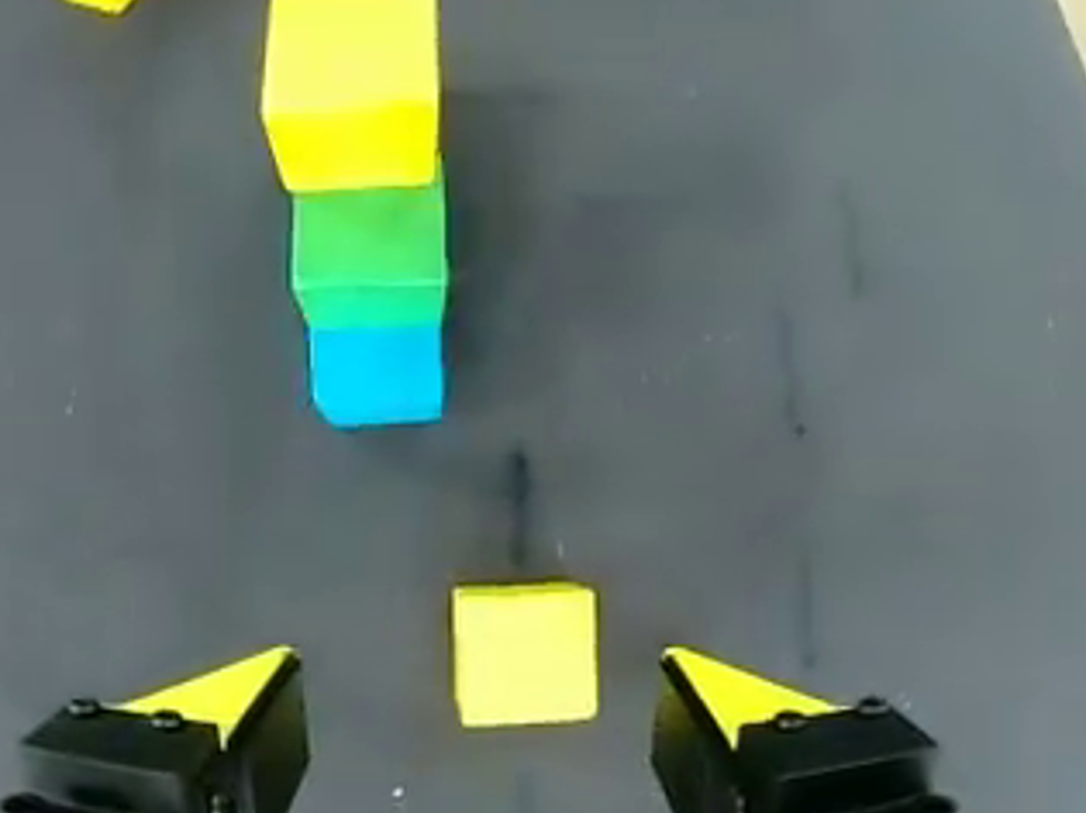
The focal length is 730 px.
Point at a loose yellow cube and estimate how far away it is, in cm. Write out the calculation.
Location: (525, 656)
Endpoints: (453, 654), (598, 654)
Size in the image = 598 - 453 = 145 px
Actual size ≈ 3.2 cm
Distance from the camera = focal length · actual size / size in the image = 730 · 3.2 / 145 = 16.1 cm
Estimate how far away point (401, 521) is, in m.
0.19
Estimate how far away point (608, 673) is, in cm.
18.3
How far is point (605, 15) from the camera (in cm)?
22.3
